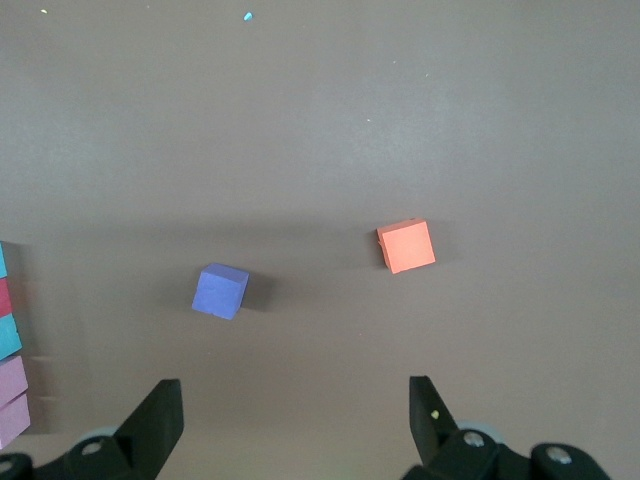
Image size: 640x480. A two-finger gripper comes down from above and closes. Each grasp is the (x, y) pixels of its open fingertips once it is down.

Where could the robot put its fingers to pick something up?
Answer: [[196, 281], [250, 297]]

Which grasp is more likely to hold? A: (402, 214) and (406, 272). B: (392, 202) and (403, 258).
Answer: A

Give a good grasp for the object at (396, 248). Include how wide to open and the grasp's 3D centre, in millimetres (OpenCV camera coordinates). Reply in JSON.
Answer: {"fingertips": [[375, 252], [432, 236]], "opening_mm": 84, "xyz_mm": [118, 4, 558]}

